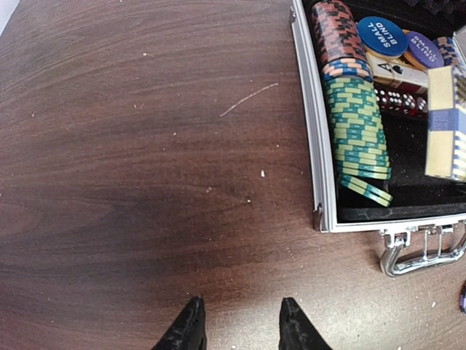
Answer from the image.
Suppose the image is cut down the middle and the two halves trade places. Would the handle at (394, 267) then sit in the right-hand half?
no

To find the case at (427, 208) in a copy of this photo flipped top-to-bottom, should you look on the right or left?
right

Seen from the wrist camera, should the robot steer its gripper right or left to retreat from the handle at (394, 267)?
left

